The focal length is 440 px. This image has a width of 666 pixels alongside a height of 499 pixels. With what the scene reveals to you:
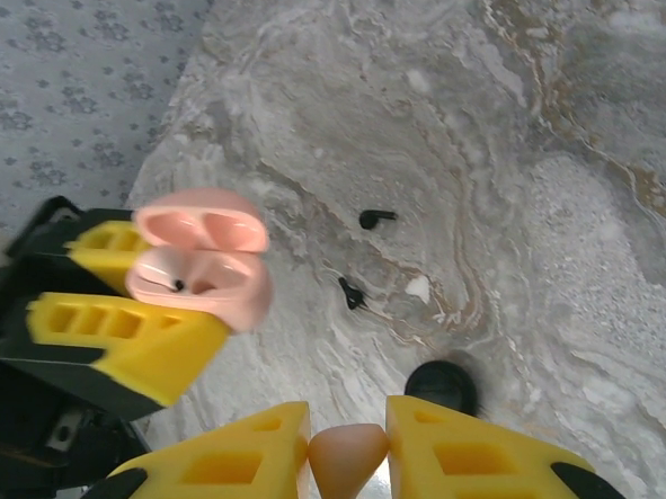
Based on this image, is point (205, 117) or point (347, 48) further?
point (205, 117)

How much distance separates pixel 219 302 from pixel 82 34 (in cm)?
63.8

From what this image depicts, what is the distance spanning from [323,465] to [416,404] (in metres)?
0.02

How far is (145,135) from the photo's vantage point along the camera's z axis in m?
0.71

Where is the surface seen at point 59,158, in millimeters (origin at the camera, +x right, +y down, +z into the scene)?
(-396, -132, 641)

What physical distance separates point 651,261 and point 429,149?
172mm

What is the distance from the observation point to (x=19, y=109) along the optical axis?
59.2 cm

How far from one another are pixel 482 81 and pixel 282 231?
221 millimetres

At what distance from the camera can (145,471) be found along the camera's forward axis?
64 mm

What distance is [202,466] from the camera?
0.229 feet

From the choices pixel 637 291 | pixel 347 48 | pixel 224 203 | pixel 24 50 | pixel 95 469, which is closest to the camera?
pixel 224 203

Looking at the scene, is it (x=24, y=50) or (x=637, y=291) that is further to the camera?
(x=24, y=50)

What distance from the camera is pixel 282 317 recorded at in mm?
404

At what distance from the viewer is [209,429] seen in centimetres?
43.2

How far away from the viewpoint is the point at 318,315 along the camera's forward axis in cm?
37.7

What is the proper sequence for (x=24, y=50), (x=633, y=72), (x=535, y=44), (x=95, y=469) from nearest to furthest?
(x=633, y=72) < (x=535, y=44) < (x=95, y=469) < (x=24, y=50)

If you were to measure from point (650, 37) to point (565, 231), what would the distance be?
0.420 ft

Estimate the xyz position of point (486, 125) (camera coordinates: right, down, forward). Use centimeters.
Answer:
(11.2, -9.1, 31.9)

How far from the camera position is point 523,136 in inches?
11.77

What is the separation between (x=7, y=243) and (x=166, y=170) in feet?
1.50

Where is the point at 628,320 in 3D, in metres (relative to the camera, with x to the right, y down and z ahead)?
(0.162, 0.039, 0.235)

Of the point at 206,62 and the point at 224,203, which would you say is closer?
the point at 224,203

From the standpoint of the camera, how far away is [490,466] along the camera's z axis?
70 mm
